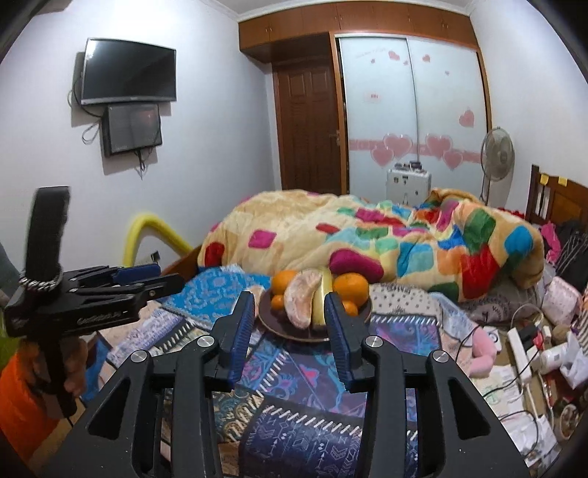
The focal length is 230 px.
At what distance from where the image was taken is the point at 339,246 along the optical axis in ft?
2.05

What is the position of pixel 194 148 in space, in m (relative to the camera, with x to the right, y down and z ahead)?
(-0.728, -0.751, 1.571)

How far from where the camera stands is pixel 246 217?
90.0cm

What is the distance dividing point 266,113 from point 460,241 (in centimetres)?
274.1

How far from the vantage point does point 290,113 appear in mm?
2565

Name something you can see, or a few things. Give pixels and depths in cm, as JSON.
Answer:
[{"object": "fruit plate", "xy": [272, 324], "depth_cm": 34.3}]

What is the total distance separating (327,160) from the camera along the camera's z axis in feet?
8.67

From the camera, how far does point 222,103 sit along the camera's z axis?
69.75 inches

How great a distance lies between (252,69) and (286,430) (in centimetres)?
301.7

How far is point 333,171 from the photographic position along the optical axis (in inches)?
105.02

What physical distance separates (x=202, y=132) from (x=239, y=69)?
101.8cm

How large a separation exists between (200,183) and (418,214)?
1561 millimetres

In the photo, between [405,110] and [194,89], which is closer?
[194,89]

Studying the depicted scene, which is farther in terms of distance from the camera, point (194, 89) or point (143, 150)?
point (194, 89)

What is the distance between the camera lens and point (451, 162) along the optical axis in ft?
5.25

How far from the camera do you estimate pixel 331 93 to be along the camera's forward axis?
226.5cm

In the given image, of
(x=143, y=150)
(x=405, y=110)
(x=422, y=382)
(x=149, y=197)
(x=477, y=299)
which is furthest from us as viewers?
(x=405, y=110)

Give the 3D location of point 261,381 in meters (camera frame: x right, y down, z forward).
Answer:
(-0.033, 0.176, 0.253)
